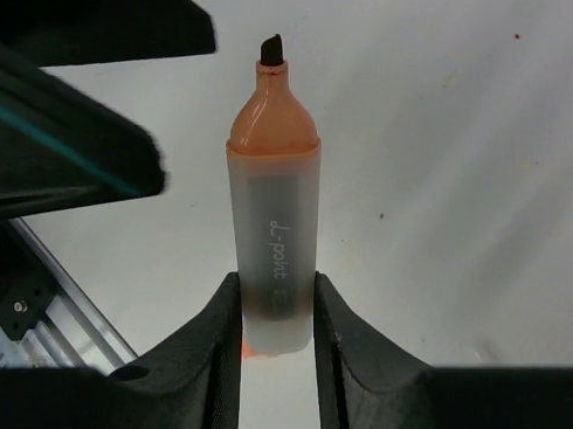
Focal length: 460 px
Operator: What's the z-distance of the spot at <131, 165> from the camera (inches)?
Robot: 3.3 in.
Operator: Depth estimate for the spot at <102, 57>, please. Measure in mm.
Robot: 156 mm.
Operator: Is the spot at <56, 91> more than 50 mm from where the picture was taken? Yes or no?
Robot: Yes.
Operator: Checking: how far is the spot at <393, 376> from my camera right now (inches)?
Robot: 2.8 in.
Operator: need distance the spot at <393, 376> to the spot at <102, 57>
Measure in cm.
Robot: 14.1 cm.
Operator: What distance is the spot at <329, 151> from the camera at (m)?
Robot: 0.320 m.
